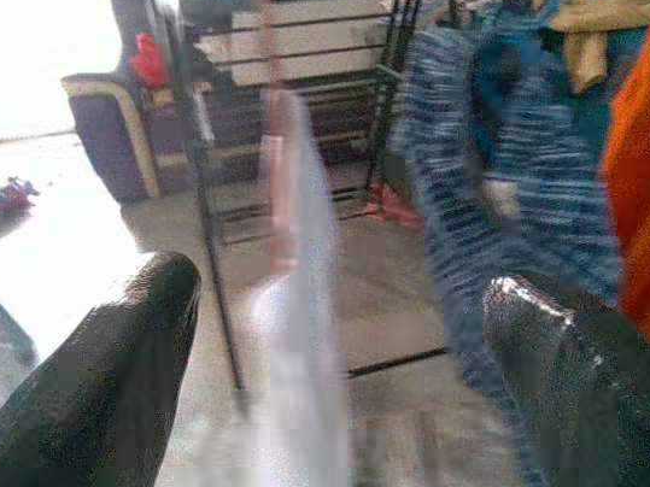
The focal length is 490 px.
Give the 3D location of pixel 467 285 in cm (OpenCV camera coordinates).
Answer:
(14.2, 4.2, 49.1)

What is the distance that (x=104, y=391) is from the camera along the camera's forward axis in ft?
0.20

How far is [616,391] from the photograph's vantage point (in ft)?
0.21

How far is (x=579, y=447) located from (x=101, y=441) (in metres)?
0.07

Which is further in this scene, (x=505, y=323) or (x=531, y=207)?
(x=531, y=207)

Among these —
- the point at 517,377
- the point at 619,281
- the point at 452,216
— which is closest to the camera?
the point at 517,377

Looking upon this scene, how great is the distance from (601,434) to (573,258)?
37.2 cm

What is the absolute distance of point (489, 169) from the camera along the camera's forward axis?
1.476 feet

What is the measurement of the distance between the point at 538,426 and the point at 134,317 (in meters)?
0.07

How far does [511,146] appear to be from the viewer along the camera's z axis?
16.55 inches

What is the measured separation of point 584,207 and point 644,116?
0.564 ft

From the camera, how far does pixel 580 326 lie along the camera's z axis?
7.4 centimetres

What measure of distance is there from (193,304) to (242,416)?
96.6 centimetres

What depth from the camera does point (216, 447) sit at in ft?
3.01

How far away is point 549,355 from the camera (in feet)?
0.26

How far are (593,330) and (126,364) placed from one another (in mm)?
67

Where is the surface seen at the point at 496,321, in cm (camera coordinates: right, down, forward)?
(3.4, 1.5, 9.7)

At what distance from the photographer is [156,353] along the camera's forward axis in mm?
71

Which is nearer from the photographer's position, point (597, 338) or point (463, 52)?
point (597, 338)

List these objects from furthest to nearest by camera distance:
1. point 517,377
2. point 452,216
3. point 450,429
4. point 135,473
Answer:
point 450,429 > point 452,216 > point 517,377 > point 135,473

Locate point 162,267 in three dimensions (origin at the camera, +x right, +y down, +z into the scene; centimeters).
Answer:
(-2.8, 0.4, 8.4)

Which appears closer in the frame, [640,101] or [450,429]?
[640,101]

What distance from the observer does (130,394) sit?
6.4cm
